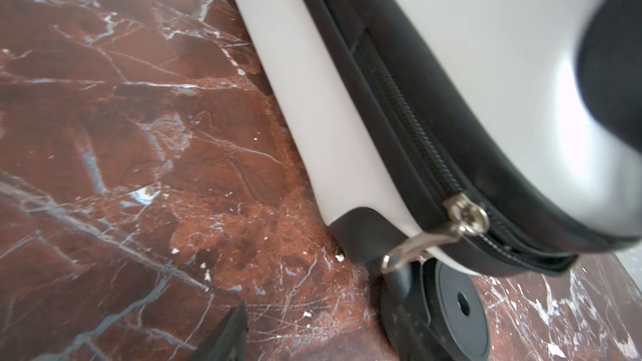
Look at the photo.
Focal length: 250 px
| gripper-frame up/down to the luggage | up 79 millimeters |
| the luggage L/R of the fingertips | right |
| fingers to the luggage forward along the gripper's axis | 17 millimeters |
